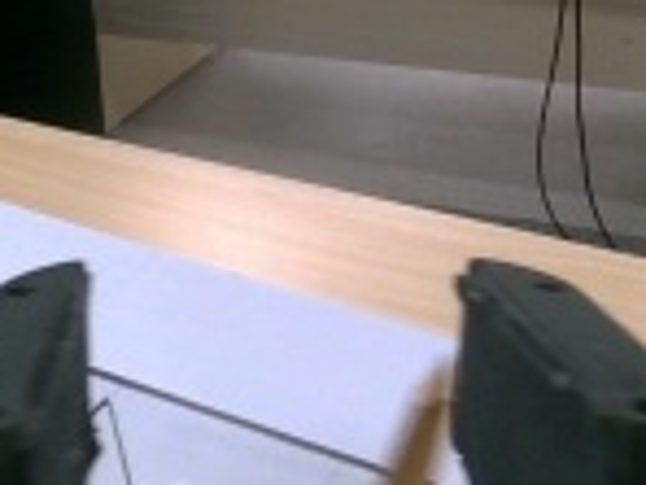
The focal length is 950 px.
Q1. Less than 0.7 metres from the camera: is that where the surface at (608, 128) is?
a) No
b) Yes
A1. a

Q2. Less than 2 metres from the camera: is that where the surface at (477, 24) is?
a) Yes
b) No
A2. a

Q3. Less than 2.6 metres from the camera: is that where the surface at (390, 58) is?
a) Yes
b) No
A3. a

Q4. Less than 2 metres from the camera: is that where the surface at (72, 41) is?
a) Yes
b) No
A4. a

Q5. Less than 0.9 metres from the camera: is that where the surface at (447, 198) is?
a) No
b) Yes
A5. a

